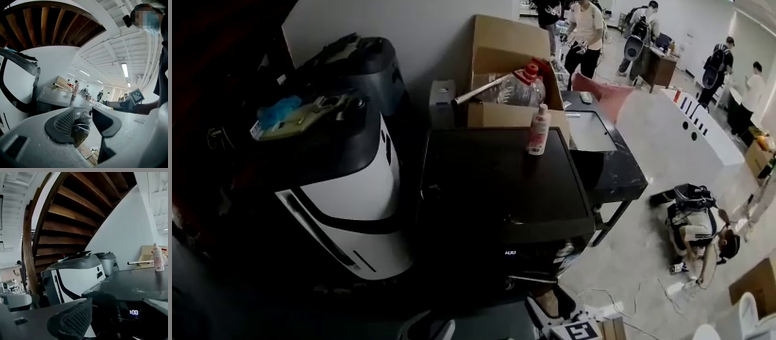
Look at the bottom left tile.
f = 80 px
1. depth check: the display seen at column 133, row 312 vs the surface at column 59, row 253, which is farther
surface at column 59, row 253
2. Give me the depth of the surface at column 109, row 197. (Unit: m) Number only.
1.50
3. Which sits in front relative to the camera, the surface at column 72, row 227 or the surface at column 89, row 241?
surface at column 72, row 227
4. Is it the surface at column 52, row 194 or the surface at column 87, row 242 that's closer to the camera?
surface at column 52, row 194
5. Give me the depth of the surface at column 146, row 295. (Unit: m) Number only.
0.22
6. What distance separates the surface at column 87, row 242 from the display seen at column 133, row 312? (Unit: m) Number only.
2.05
